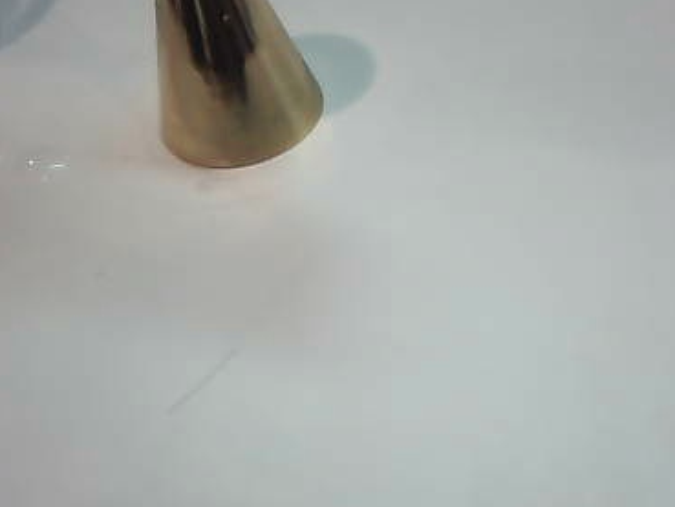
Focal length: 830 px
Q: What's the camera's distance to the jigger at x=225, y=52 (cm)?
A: 23.4 centimeters, roughly.
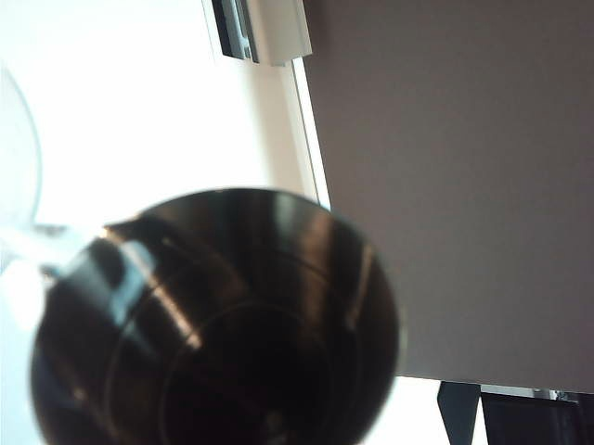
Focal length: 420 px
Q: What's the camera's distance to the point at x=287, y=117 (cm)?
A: 53.3 centimeters, roughly.
